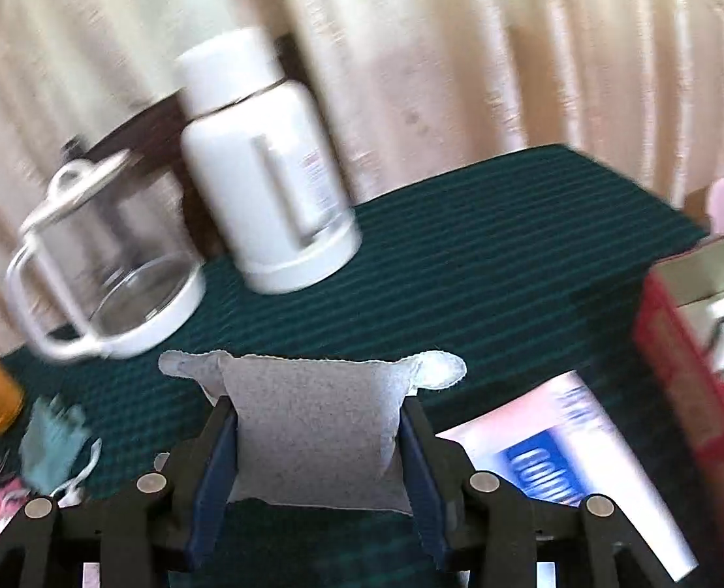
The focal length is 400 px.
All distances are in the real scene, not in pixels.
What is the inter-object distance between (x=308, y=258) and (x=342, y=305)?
58 mm

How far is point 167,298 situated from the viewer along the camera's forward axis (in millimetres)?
380

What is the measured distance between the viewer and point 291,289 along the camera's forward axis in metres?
0.387

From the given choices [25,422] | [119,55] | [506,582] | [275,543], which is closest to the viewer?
[506,582]

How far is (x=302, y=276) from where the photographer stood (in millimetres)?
380

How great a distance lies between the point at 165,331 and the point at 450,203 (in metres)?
0.337

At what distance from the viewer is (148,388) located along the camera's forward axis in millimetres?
330

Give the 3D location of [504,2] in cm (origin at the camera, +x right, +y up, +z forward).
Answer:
(23.8, 45.6, 48.4)

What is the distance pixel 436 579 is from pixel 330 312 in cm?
23.4

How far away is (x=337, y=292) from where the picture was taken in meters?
0.367

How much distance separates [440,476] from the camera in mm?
81

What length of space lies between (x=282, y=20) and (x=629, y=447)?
0.623 m

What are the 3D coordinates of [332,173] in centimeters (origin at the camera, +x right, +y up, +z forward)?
(-2.7, 11.4, 37.1)

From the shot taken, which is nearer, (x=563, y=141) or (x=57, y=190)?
(x=57, y=190)

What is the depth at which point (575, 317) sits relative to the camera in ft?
0.894

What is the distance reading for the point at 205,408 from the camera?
11.67 inches

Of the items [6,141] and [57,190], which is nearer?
[57,190]

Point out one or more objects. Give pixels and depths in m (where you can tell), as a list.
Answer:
- grey pouch [316, 433]: 0.107 m
- green-checked bench [482, 234]: 0.380 m
- red box [711, 397]
